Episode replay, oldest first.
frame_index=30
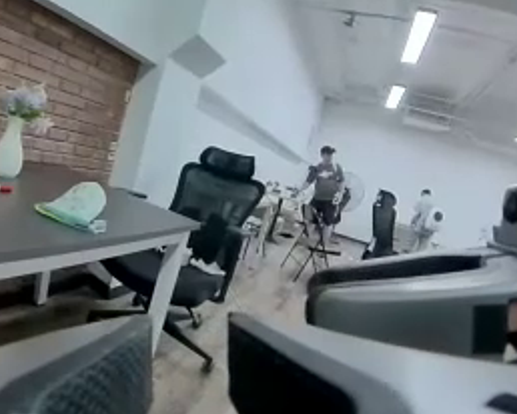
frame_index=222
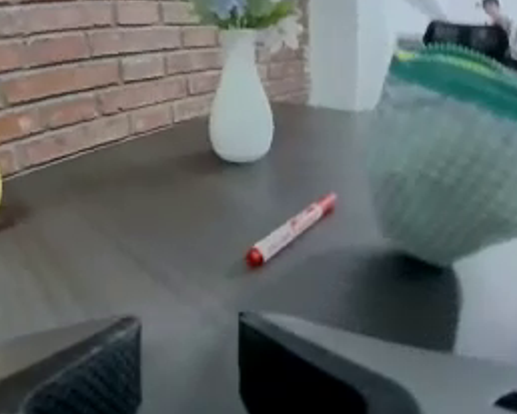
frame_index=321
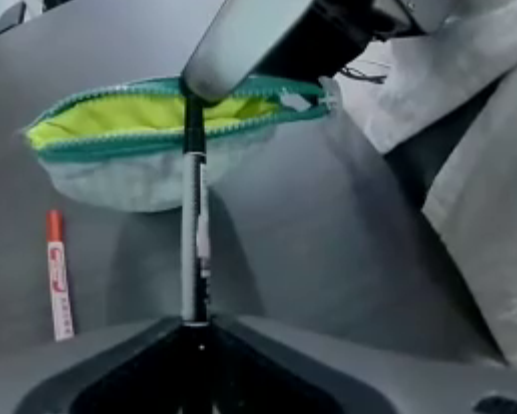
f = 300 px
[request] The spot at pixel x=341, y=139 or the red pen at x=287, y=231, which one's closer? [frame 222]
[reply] red pen at x=287, y=231
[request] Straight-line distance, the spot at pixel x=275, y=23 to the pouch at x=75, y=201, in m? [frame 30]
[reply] 3.04
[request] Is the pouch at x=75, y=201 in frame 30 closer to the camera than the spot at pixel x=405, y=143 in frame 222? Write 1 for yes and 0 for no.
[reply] 0
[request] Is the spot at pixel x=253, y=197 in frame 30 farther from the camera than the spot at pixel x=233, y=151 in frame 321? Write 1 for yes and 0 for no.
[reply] 1
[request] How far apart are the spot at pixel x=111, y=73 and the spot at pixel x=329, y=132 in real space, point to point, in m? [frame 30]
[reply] 4.75
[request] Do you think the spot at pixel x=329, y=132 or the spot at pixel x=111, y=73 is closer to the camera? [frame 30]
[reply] spot at pixel x=111, y=73
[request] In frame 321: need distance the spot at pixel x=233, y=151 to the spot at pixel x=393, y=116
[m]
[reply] 0.22
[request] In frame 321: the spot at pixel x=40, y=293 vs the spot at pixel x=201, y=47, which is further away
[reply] spot at pixel x=40, y=293
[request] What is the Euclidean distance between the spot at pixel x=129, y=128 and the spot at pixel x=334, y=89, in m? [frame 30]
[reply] 4.71
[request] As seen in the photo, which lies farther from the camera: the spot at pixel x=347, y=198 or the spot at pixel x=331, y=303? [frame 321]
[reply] spot at pixel x=347, y=198
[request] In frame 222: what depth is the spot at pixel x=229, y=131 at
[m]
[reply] 0.44
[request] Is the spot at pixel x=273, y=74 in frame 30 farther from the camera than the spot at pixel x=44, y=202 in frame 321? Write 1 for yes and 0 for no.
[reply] 1
